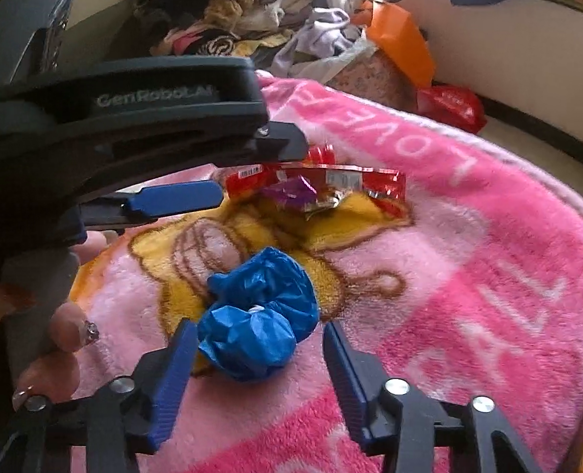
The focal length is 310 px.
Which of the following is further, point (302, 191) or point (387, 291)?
point (302, 191)

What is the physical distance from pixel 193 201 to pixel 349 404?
127mm

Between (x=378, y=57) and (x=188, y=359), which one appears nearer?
(x=188, y=359)

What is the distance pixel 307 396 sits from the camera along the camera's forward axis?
13.9 centimetres

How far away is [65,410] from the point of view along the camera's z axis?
0.056 metres

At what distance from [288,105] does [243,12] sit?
4.590 feet

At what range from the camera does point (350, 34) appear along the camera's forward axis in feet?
3.830

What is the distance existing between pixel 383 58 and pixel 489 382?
4.485 feet

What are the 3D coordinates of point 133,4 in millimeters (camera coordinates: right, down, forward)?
(-869, -1383, 1226)

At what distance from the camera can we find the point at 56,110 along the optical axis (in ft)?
0.155

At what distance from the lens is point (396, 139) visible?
0.271 meters

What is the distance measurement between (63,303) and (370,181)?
20.6 cm

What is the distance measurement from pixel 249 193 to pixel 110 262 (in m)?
0.140

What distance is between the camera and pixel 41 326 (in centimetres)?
8.1

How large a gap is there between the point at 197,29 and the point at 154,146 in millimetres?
1663

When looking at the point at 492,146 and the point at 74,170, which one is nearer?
the point at 74,170

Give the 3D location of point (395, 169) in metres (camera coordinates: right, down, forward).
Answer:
(0.089, -0.057, 0.247)

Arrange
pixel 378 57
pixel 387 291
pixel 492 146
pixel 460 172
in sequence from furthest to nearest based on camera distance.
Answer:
pixel 378 57, pixel 492 146, pixel 460 172, pixel 387 291

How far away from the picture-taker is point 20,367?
0.228ft

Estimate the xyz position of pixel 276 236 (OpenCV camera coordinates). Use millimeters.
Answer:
(-11, 0, 225)

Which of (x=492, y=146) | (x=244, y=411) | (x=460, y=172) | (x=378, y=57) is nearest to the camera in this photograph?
(x=244, y=411)

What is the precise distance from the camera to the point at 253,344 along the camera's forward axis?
0.139 m

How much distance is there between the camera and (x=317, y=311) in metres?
0.153
